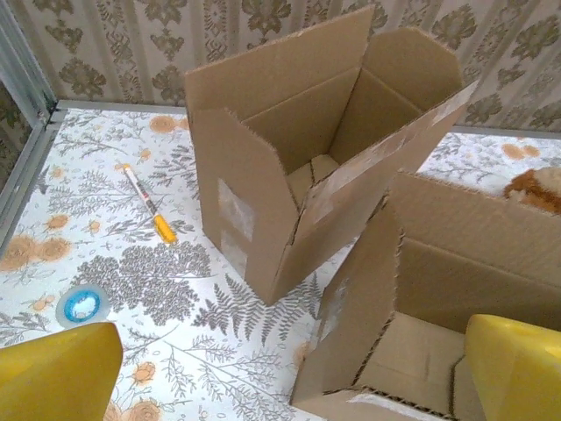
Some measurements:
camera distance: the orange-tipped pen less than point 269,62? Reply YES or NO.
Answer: NO.
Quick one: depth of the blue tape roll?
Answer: 37.3 cm.
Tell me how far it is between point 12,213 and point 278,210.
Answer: 38.0 cm.
